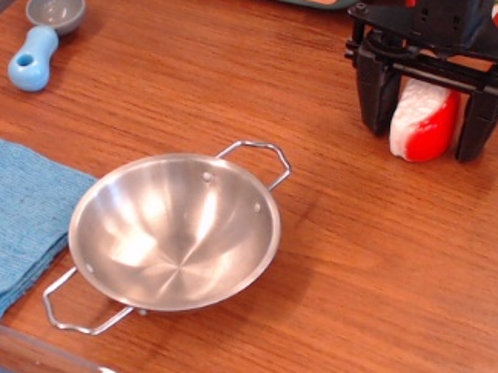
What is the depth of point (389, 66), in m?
0.492
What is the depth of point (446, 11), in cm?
45.4
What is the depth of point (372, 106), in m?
0.507
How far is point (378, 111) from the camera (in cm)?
51.1
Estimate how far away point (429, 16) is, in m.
0.460
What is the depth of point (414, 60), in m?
0.488
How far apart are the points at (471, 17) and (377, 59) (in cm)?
5.5
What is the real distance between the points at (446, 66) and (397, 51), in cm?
2.8
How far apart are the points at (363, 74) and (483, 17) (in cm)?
6.8
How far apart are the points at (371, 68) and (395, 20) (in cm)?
2.8
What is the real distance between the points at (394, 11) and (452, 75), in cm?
4.7
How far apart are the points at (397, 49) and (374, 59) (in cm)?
1.7
